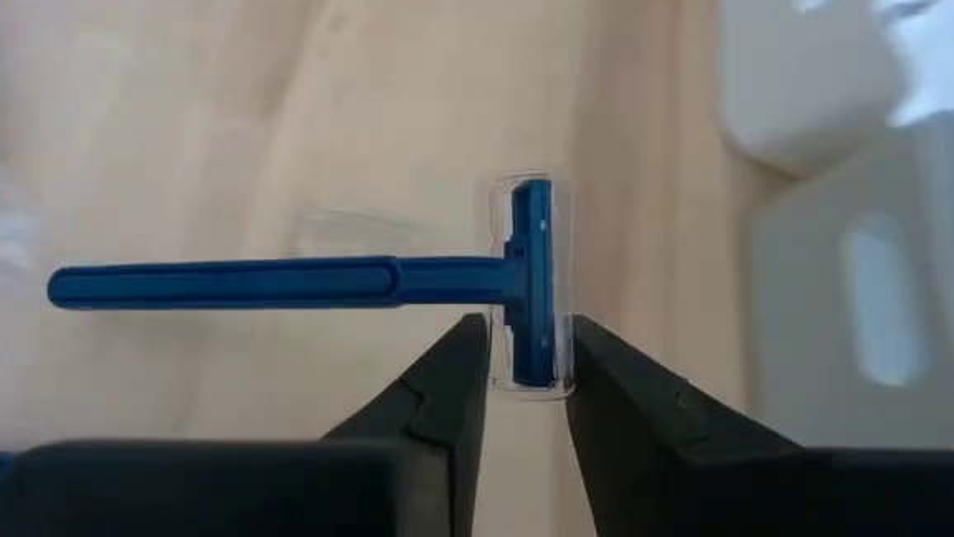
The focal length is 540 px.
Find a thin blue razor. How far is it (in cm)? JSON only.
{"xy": [365, 281], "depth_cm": 9.5}
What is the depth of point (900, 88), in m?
0.19
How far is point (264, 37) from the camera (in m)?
0.18
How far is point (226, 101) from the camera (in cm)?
16.5
